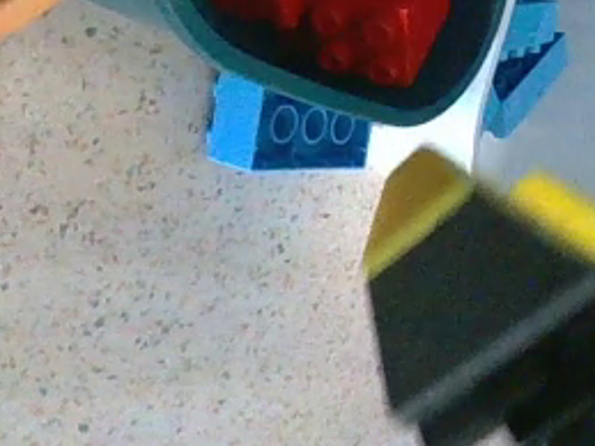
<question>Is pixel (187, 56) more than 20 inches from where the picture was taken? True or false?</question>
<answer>False</answer>
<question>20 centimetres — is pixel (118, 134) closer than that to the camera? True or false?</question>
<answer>False</answer>
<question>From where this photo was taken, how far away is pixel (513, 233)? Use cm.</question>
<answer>19.1 centimetres</answer>
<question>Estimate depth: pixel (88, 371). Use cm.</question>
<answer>29.1 centimetres</answer>
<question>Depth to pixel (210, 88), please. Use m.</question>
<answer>0.298 metres</answer>
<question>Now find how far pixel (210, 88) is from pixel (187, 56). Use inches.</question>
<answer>0.6 inches</answer>
